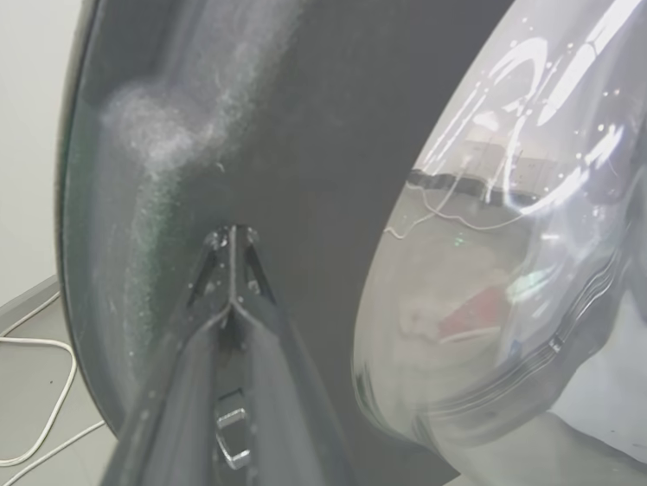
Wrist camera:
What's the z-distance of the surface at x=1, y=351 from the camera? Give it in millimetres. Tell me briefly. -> The surface at x=1, y=351 lies at roughly 741mm from the camera.
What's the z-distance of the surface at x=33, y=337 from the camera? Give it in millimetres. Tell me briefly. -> The surface at x=33, y=337 lies at roughly 766mm from the camera.
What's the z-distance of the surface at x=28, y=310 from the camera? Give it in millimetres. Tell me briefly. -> The surface at x=28, y=310 lies at roughly 803mm from the camera.
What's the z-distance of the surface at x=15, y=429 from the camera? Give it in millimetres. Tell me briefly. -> The surface at x=15, y=429 lies at roughly 622mm from the camera.
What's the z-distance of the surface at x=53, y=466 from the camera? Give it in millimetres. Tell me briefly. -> The surface at x=53, y=466 lies at roughly 583mm from the camera.
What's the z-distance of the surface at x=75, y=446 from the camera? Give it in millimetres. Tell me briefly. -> The surface at x=75, y=446 lies at roughly 607mm from the camera.
